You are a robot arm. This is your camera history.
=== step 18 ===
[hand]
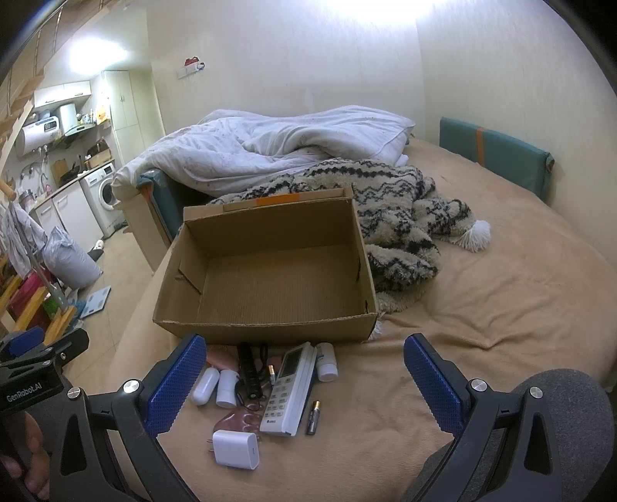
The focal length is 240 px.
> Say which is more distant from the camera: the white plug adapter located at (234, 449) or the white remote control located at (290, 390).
white remote control
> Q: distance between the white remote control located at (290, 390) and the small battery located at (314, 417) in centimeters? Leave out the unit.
4
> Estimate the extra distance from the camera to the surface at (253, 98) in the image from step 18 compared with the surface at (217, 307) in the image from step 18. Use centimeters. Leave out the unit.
99
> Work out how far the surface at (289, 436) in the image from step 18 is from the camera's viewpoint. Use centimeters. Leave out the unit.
22
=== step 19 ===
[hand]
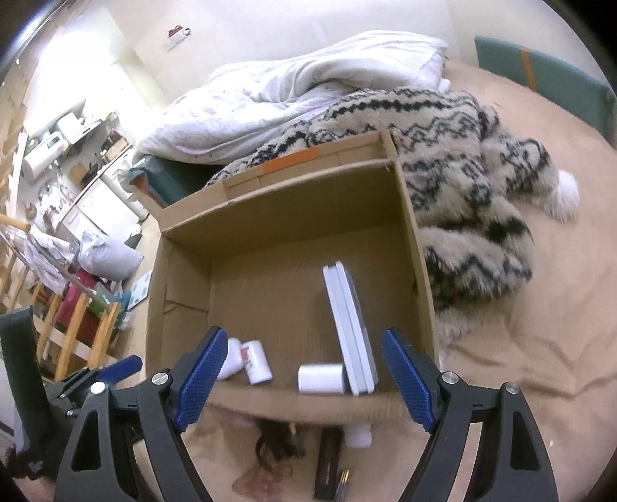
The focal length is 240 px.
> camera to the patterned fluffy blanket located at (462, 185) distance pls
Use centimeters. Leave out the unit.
20
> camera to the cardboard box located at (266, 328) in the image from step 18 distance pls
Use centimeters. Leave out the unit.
25
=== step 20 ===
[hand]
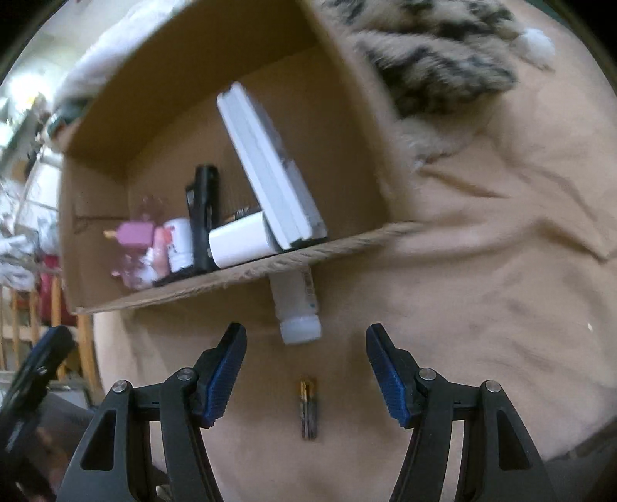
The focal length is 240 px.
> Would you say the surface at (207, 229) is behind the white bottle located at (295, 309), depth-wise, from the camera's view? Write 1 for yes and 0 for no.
1
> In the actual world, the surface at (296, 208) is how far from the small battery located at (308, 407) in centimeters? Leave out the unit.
13
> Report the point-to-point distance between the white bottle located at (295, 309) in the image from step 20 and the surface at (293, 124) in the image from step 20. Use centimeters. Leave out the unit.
13
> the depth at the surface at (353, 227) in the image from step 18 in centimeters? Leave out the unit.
37
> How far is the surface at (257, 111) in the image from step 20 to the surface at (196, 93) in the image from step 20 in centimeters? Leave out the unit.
10
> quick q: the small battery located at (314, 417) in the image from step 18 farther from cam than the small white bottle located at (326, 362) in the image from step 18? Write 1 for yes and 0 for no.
0
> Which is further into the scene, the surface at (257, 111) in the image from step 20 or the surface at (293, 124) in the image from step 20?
surface at (293, 124) in the image from step 20
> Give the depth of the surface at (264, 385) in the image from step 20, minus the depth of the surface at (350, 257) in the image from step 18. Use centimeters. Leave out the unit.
-25
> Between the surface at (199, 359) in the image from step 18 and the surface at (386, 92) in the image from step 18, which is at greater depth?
surface at (386, 92) in the image from step 18
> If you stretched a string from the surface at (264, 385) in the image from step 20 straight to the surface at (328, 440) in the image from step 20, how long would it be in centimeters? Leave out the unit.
6
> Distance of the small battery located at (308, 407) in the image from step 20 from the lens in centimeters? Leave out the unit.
14
